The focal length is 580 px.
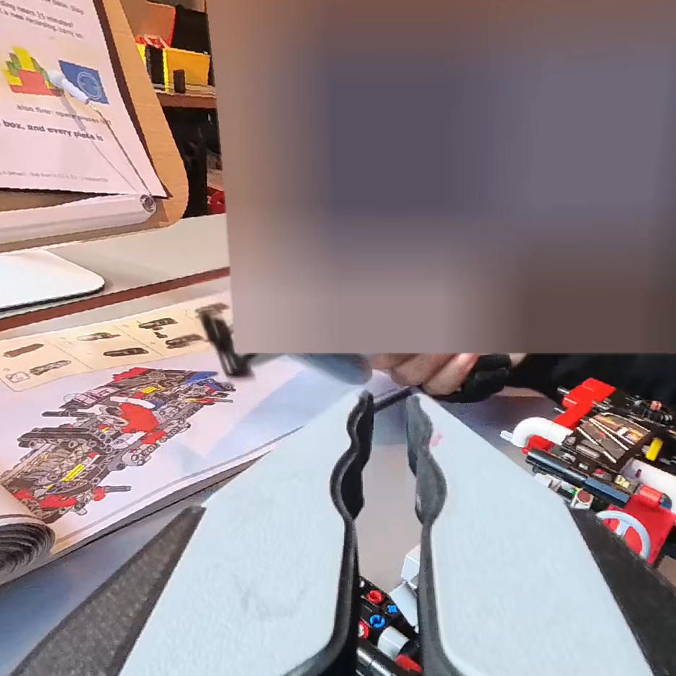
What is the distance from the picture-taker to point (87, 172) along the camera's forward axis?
1.452 ft

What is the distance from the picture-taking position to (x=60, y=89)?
45.2 cm

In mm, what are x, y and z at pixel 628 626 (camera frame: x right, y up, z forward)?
(37, -37, 66)

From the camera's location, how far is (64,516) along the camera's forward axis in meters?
0.24

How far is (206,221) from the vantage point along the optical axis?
75.1 centimetres

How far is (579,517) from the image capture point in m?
0.09

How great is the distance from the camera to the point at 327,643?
0.07 metres

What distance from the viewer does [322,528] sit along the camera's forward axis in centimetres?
8.8

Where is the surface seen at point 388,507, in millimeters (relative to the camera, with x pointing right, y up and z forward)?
(25, -86, 275)

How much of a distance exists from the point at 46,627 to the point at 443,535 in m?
0.18

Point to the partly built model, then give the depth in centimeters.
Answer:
[636,472], 21.6 centimeters

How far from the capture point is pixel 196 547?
85 mm

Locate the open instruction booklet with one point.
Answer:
(1, 457)
